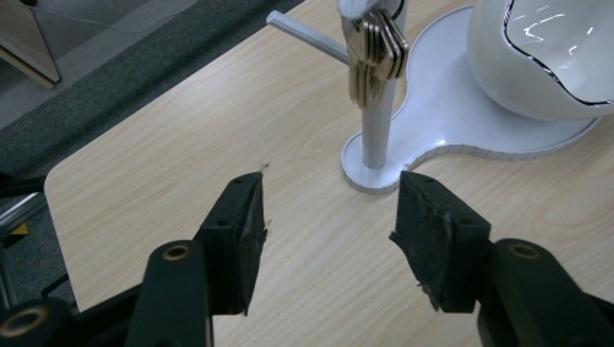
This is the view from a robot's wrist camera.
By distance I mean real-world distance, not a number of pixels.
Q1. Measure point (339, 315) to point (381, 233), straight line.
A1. 7.6 centimetres.

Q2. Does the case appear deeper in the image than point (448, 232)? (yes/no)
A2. I don't see the case anywhere in the frame.

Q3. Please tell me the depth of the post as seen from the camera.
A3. 20.7 centimetres.

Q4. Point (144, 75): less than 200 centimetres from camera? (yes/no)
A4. Yes.

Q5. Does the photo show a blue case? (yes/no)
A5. No.

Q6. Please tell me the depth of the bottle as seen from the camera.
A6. I can't answer that: there isn't a bottle in the photo.

